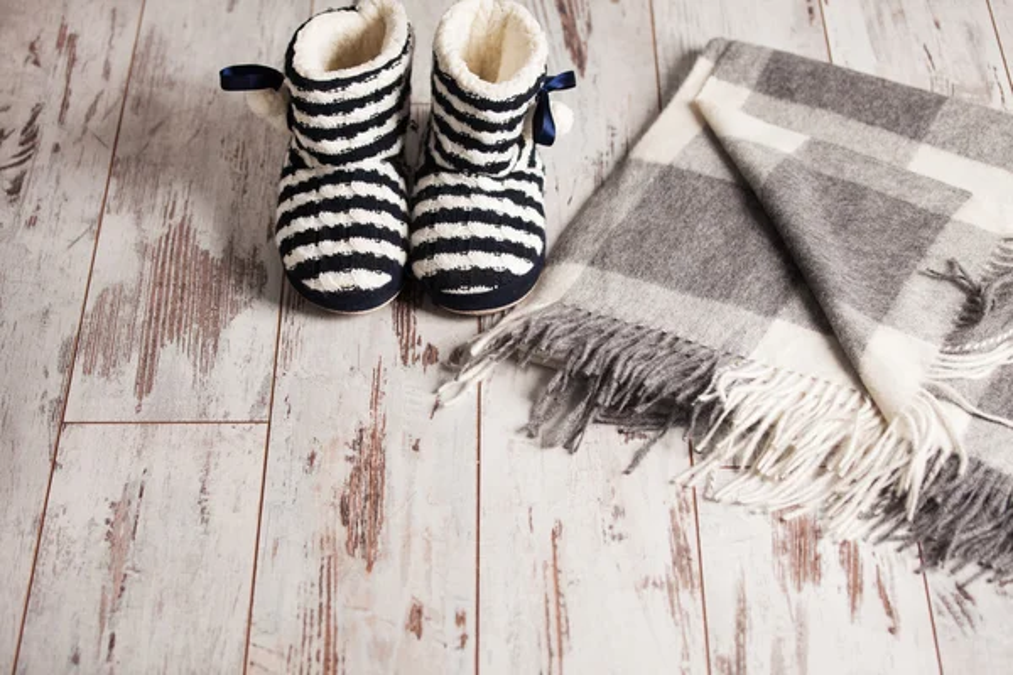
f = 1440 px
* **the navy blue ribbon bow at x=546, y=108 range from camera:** 1.3 meters
